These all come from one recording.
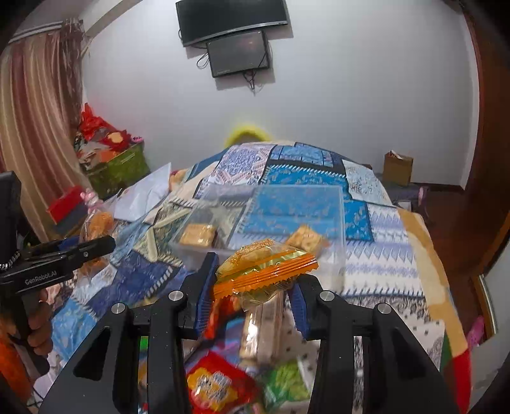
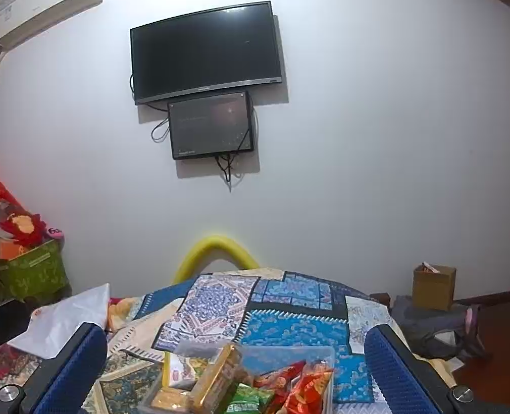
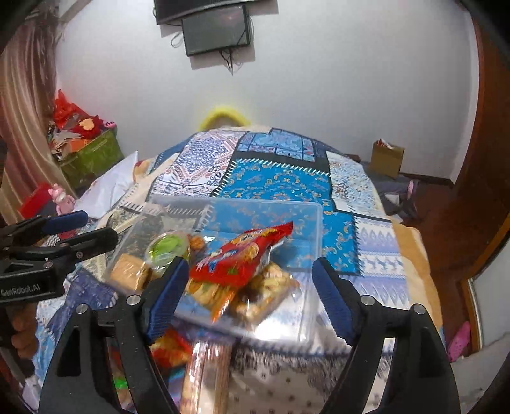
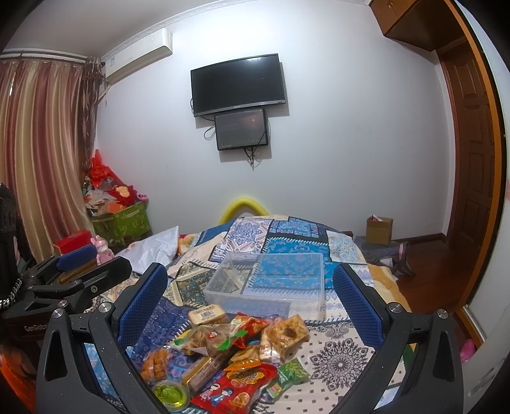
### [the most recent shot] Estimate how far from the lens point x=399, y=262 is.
108.0 cm

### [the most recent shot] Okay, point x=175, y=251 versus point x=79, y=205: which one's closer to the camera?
Point x=175, y=251

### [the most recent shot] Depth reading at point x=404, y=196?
133.9 cm

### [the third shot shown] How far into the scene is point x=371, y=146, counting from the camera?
116.7 cm

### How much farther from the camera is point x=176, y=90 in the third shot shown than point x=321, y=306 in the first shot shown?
101.6 cm

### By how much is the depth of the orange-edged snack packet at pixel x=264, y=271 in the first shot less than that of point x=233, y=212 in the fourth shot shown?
153.9 cm

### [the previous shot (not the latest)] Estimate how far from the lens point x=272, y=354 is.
17.3 cm

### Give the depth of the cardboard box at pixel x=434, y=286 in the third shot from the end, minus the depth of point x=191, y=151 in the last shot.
-35.6 cm

